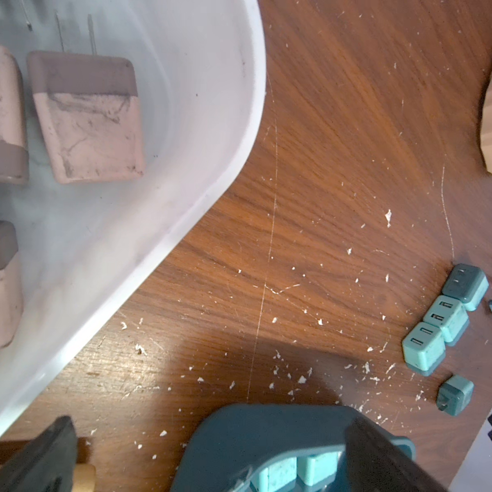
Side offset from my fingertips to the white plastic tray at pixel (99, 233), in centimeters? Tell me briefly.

It's 5.8 centimetres left.

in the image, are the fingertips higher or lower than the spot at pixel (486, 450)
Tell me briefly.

The fingertips are higher in the image.

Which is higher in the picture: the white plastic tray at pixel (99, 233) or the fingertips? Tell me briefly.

In the picture, the white plastic tray at pixel (99, 233) appears higher than the fingertips.

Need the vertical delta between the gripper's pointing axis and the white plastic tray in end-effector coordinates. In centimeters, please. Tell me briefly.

Roughly 3.3 centimetres up.

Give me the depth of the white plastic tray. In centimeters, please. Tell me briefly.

It's about 14.7 centimetres away.

